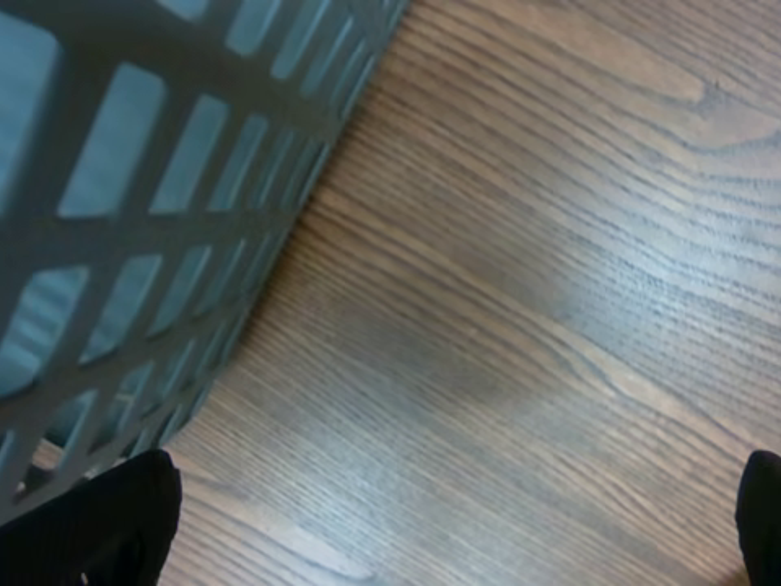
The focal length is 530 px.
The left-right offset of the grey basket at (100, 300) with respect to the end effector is 7.2 cm left.
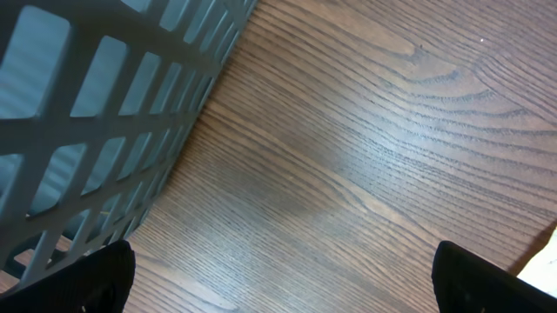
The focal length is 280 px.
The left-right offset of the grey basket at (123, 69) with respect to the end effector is 5.6 cm left.
